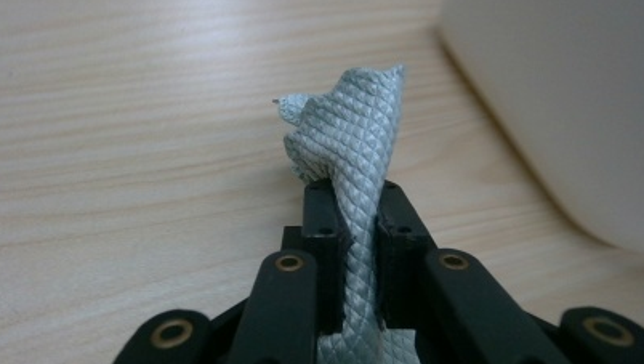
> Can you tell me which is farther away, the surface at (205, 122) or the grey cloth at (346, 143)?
the surface at (205, 122)
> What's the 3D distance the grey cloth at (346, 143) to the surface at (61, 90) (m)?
0.135 metres
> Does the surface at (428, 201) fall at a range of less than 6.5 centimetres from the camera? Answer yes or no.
no
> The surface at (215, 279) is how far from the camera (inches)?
4.7 inches
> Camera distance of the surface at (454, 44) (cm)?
19.2 centimetres
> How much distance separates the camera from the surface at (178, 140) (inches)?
5.7 inches
